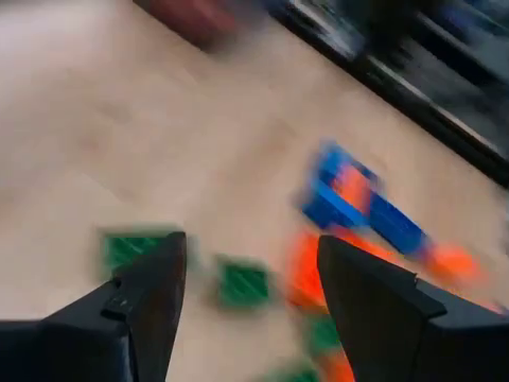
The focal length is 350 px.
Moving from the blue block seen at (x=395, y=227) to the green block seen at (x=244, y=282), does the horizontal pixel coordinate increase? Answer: no
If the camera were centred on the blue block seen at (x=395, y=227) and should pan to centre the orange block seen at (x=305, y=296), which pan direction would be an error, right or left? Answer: right
